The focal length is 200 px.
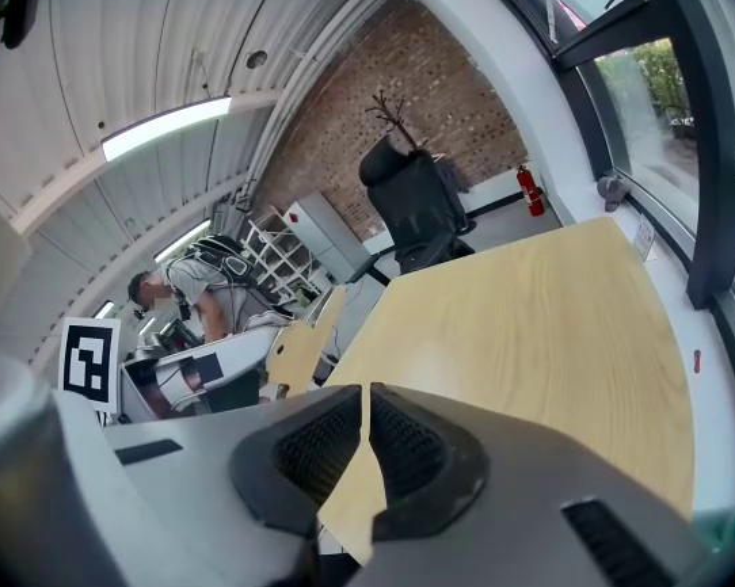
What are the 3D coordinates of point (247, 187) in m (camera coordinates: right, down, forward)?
(-2.244, -1.955, 3.234)

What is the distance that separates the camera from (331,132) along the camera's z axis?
90.07 inches

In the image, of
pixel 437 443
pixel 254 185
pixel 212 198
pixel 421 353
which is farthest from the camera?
pixel 254 185

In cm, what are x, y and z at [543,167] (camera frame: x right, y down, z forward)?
(122.4, -85.8, 102.0)

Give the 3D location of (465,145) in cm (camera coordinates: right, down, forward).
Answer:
(106.6, -158.0, 178.6)

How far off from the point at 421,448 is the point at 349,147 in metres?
3.06

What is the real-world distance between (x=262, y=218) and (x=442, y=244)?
3.89 metres

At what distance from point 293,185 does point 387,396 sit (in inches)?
151.66

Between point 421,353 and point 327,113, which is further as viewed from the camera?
point 327,113

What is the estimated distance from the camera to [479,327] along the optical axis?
0.32 m

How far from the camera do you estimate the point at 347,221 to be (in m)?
3.28

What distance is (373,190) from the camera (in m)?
1.13

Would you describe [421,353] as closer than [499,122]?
Yes

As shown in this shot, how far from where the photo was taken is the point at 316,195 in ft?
9.70

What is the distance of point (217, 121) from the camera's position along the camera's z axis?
169.1cm

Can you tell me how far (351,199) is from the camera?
9.716ft

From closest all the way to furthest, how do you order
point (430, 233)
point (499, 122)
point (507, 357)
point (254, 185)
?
point (507, 357) < point (430, 233) < point (499, 122) < point (254, 185)

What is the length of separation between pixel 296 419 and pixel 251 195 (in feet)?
15.69

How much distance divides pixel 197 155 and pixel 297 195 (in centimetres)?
173.1

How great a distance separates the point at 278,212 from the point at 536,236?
4.31m

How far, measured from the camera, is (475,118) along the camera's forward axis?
5.058 feet

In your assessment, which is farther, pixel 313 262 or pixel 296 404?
pixel 313 262

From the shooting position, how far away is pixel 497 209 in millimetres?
2047
